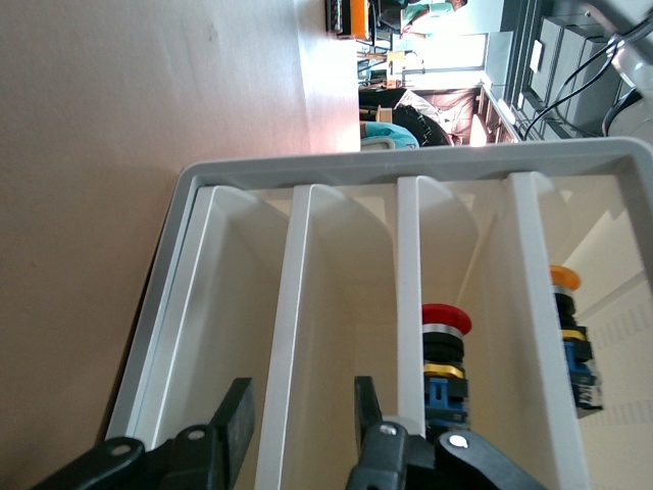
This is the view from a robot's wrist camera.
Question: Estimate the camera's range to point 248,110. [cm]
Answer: The depth is 38.8 cm.

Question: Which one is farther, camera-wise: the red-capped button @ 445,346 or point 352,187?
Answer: Farther: point 352,187

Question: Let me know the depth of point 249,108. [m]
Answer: 0.391 m.

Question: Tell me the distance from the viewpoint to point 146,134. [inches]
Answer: Estimated at 9.1 in.

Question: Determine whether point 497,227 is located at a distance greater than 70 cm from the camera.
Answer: No

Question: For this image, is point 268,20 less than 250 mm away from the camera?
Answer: No

